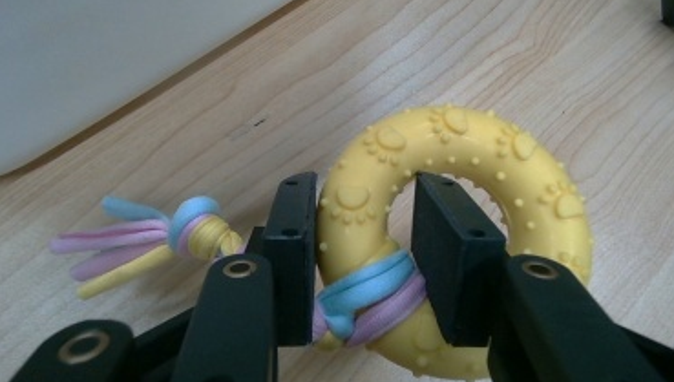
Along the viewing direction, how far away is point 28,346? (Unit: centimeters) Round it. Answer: 13cm
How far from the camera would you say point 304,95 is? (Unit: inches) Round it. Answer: 7in
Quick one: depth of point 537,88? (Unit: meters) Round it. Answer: 0.19m
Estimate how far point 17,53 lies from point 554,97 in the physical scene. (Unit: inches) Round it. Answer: 8in
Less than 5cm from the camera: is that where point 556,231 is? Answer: No
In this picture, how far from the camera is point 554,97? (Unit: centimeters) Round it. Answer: 19cm
